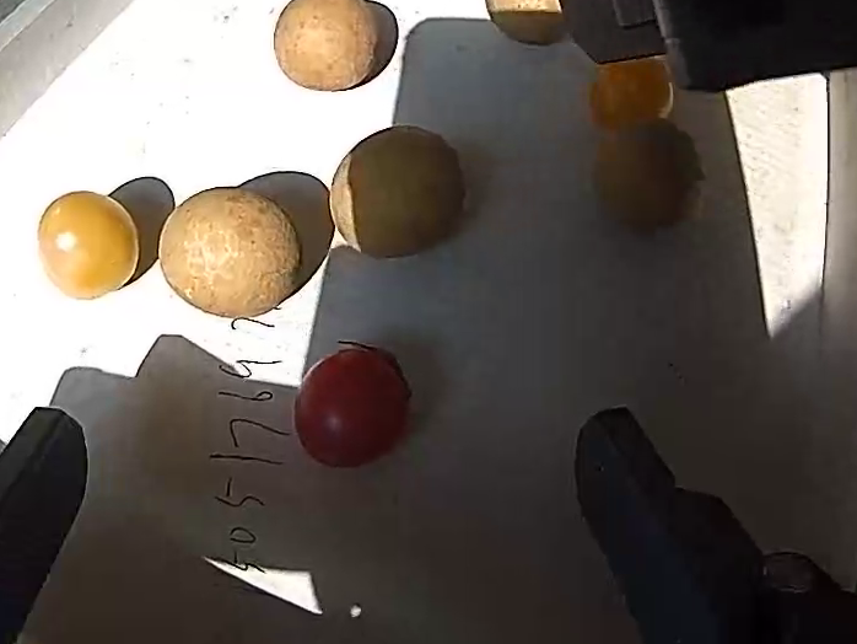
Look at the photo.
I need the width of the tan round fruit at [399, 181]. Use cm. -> 2.6 centimetres.
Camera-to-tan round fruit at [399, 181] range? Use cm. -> 14.3 centimetres.
